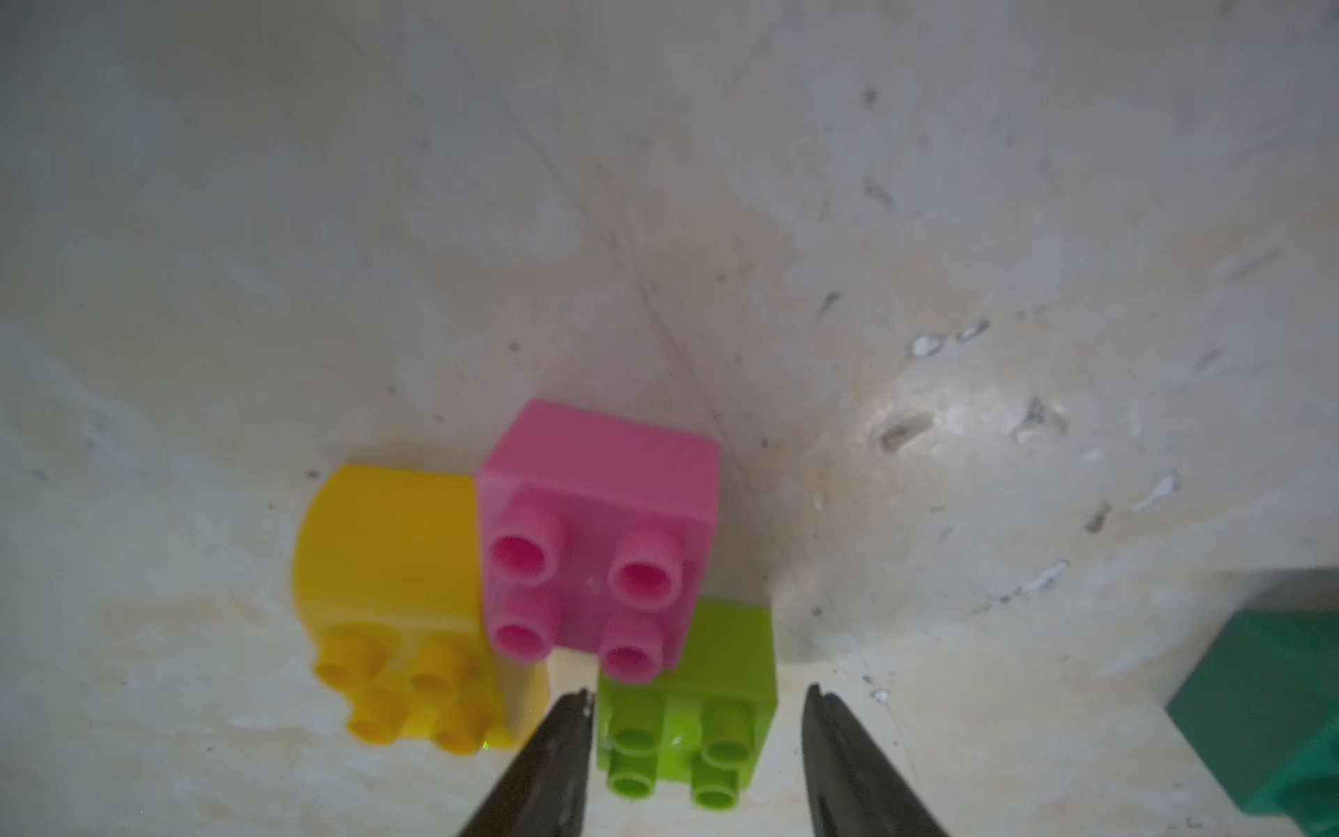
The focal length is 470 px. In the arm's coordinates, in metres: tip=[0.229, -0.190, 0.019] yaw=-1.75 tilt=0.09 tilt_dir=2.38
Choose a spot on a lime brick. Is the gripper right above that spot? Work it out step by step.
Lime brick: at (689, 695)
Spot straight below the gripper: (687, 709)
Offset right in the picture ≈ 0.001 m
Offset up in the picture ≈ 0.017 m
Picture right, in the arm's axes = (cos(yaw), sin(yaw)) = (cos(-1.75), sin(-1.75)) = (-0.178, -0.984)
Picture up, in the arm's axes = (-sin(yaw), cos(yaw)) = (0.984, -0.178)
Move = offset right × picture right + offset up × picture up = 0.001 × (-0.178, -0.984) + 0.017 × (0.984, -0.178) = (0.017, -0.004) m
Target = tip + move = (0.229, -0.190) + (0.017, -0.004) = (0.246, -0.194) m
Length of the move = √(0.017² + (-0.004)²) = 0.017 m
Lined up (within 0.02 m)? 0.017 < 0.02, so yes
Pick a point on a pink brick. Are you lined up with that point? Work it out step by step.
Pink brick: at (593, 521)
Spot straight below the gripper: (687, 709)
Offset right in the picture ≈ -0.011 m
Offset up in the picture ≈ 0.052 m
Picture right, in the arm's axes = (cos(yaw), sin(yaw)) = (cos(-1.75), sin(-1.75)) = (-0.178, -0.984)
Picture up, in the arm's axes = (-sin(yaw), cos(yaw)) = (0.984, -0.178)
Move = offset right × picture right + offset up × picture up = -0.011 × (-0.178, -0.984) + 0.052 × (0.984, -0.178) = (0.053, 0.002) m
Target = tip + move = (0.229, -0.190) + (0.053, 0.002) = (0.282, -0.188) m
Length of the move = √(0.053² + 0.002²) = 0.053 m
Lined up (within 0.02 m)? 0.053 ≥ 0.02, so no
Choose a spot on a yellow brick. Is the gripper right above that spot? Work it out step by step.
Yellow brick: at (392, 572)
Spot straight below the gripper: (687, 709)
Offset right in the picture ≈ -0.047 m
Offset up in the picture ≈ 0.037 m
Picture right, in the arm's axes = (cos(yaw), sin(yaw)) = (cos(-1.75), sin(-1.75)) = (-0.178, -0.984)
Picture up, in the arm's axes = (-sin(yaw), cos(yaw)) = (0.984, -0.178)
Move = offset right × picture right + offset up × picture up = -0.047 × (-0.178, -0.984) + 0.037 × (0.984, -0.178) = (0.045, 0.040) m
Target = tip + move = (0.229, -0.190) + (0.045, 0.040) = (0.274, -0.150) m
Length of the move = √(0.045² + 0.040²) = 0.060 m
Lined up (within 0.02 m)? 0.060 ≥ 0.02, so no
